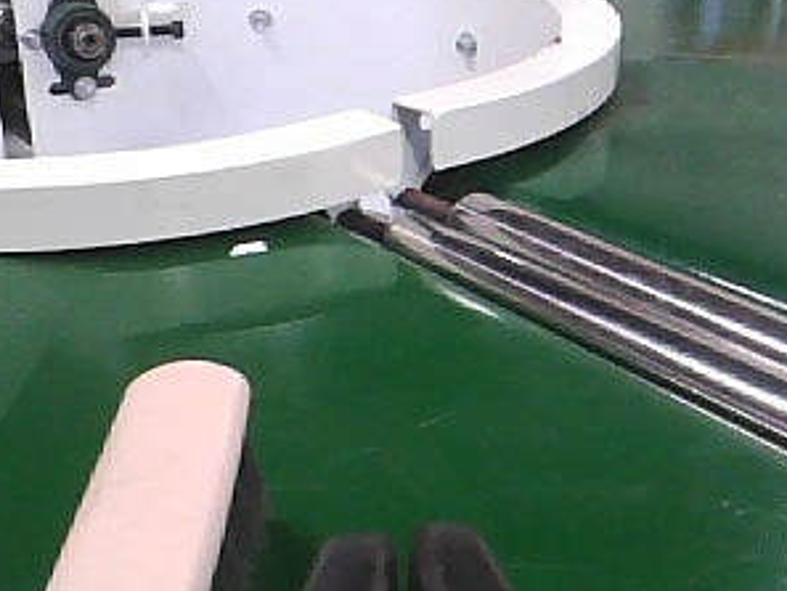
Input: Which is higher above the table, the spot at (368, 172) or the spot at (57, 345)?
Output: the spot at (368, 172)
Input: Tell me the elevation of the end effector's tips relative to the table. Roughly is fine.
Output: 16 cm
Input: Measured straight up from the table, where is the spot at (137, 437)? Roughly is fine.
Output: 6 cm
